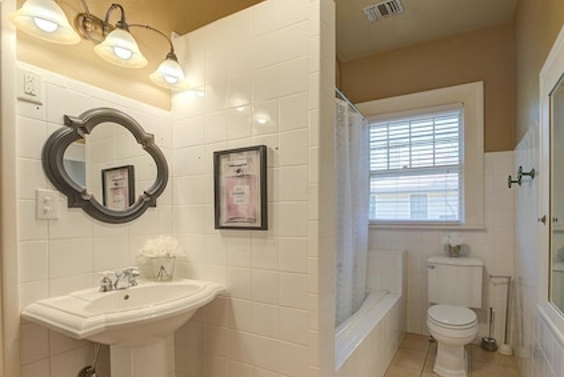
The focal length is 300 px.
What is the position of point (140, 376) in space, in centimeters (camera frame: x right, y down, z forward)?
(-56, 78, 125)

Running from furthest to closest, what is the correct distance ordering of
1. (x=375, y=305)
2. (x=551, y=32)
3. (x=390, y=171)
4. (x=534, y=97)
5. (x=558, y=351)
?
(x=390, y=171)
(x=375, y=305)
(x=534, y=97)
(x=551, y=32)
(x=558, y=351)

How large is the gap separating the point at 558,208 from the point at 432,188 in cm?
145

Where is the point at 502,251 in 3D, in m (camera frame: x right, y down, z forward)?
(1.92, 0.54, 2.24)

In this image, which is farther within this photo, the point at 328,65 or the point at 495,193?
the point at 495,193

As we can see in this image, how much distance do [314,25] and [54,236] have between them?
140cm

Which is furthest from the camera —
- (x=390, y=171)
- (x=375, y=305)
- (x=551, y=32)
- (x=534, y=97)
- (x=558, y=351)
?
(x=390, y=171)

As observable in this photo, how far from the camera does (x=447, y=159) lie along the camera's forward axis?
2585 mm

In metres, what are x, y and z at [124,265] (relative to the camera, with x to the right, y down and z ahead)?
(-0.76, 0.40, 1.59)

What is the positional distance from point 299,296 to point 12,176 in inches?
46.5

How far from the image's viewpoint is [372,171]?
297 cm

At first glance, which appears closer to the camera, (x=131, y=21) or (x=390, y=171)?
(x=131, y=21)

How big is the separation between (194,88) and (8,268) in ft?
3.71

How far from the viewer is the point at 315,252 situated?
4.11ft

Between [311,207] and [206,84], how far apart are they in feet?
3.04

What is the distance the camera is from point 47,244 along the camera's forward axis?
4.45ft

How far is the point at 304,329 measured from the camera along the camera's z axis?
1246 mm

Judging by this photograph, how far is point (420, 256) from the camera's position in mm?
2602

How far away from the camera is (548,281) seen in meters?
1.24

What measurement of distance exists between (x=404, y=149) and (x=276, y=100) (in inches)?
73.2

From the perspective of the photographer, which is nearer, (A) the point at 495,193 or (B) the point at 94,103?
(B) the point at 94,103

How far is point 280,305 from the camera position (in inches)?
52.5

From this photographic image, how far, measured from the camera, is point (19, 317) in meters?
1.25
